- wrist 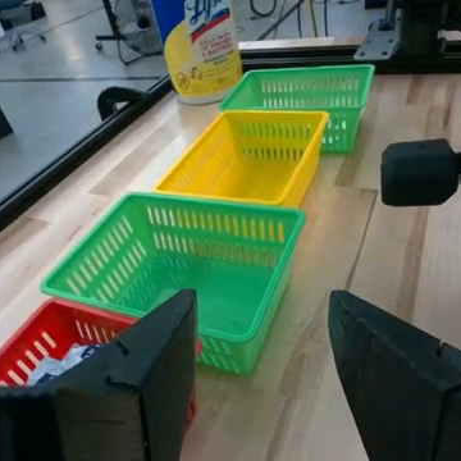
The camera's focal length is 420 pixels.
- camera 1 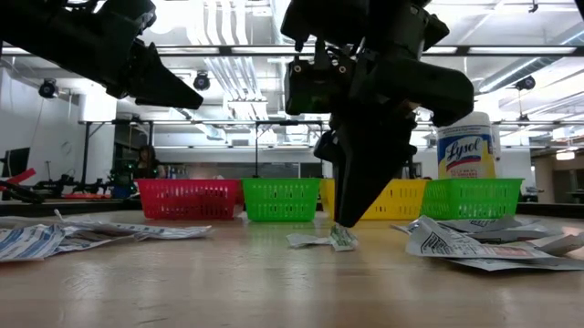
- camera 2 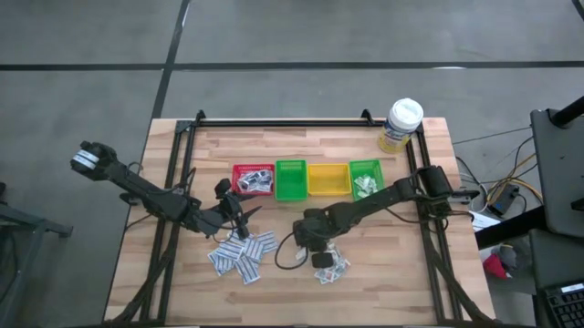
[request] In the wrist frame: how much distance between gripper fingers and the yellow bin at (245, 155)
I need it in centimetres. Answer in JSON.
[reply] {"answer_cm": 35.2}
